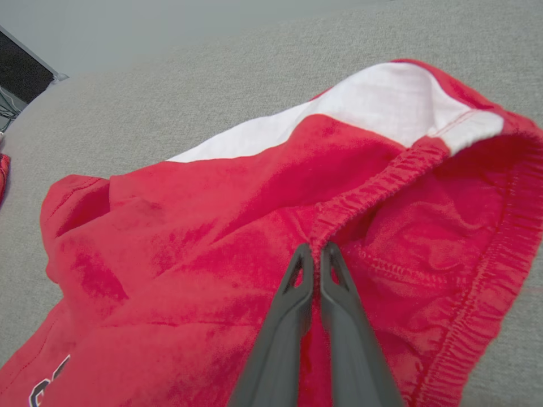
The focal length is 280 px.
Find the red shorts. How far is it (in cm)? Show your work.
Pixel: (205, 226)
Edges: (42, 234), (542, 233)
Size in pixels = √((542 − 42)² + (234 − 233)²) = 500 px
Physical size ≈ 25.2 cm
Depth = focal length × physical size / size in pixels = 280 × 25.2 / 500 = 14.1 cm
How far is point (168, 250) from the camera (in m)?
0.13
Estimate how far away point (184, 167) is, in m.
0.18
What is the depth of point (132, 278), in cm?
12.8
